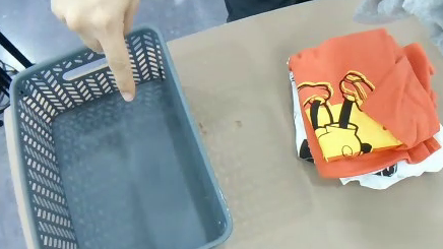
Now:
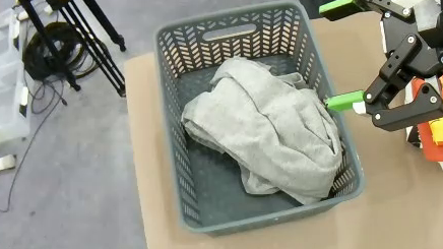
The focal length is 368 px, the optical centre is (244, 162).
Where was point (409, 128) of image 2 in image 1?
[299, 143]
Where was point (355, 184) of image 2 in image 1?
[224, 226]
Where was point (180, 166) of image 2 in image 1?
[46, 225]
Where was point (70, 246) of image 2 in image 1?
out of view
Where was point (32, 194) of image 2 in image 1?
out of view
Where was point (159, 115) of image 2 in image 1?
hidden
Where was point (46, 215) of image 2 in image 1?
out of view
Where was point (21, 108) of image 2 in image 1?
out of view
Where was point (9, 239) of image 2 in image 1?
out of view
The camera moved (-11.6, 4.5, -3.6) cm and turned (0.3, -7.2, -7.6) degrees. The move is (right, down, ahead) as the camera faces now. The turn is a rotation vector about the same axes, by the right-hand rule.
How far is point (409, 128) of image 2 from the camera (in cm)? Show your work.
Match in image 1: (299, 143)
Lens distortion: too large to triangulate
Depth ≈ 54.6 cm
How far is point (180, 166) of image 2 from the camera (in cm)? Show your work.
Match in image 1: (46, 225)
Lens distortion: too large to triangulate
Depth ≈ 46.3 cm
